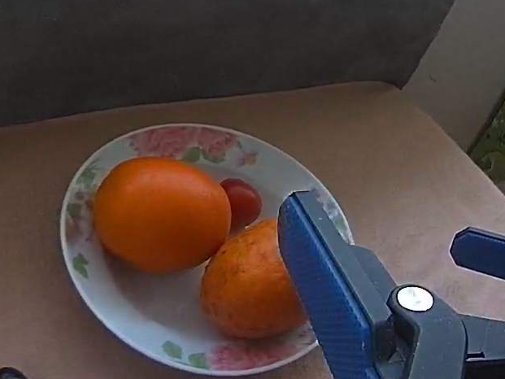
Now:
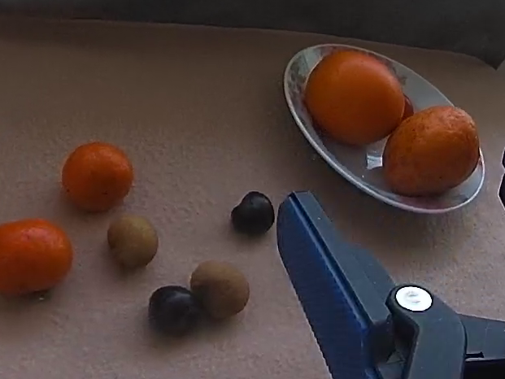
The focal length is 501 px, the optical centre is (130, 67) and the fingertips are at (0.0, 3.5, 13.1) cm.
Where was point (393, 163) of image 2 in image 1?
[205, 305]
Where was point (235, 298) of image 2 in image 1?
out of view
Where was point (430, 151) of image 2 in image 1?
[247, 300]
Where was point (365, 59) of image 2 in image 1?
[164, 168]
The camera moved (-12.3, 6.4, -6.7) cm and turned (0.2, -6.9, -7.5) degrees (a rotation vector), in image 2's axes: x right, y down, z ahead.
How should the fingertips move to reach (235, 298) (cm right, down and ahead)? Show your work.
Match in image 1: out of view, so can't triangulate
Depth: about 21.0 cm
Right of the camera: about 4.8 cm
Down from the camera: about 10.7 cm
Offset = (right, down, depth) - fingertips = (4.8, 10.7, 21.0) - (0.0, 3.5, 13.1) = (4.8, 7.2, 7.9) cm
Is that point where the fingertips would close? no
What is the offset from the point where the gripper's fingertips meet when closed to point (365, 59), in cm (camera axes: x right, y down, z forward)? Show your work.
Match in image 1: (164, 168)
Lens distortion: too large to triangulate
Depth: about 32.0 cm
Right of the camera: about 16.3 cm
Down from the camera: about -0.5 cm
Offset = (right, down, depth) - fingertips = (16.3, -0.5, 32.0) - (0.0, 3.5, 13.1) = (16.3, -4.0, 18.9) cm
Is that point where the fingertips would close? no
